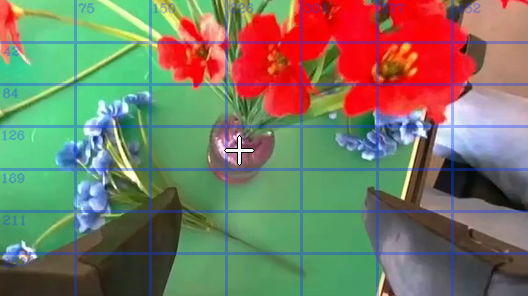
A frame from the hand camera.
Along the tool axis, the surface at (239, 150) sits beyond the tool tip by fifteen centimetres.
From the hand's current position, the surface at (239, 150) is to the left.
